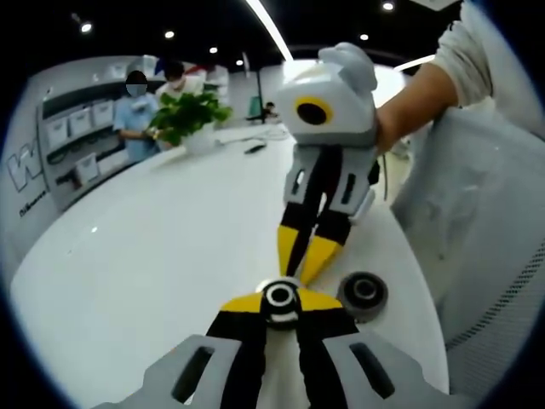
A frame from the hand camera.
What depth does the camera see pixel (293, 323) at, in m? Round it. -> 0.11 meters
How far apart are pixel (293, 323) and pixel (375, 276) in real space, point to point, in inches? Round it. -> 3 inches
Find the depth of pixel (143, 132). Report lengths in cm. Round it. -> 117 centimeters
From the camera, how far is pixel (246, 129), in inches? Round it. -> 54 inches
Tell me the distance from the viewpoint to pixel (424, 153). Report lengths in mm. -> 195 millimeters
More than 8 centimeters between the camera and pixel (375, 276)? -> yes
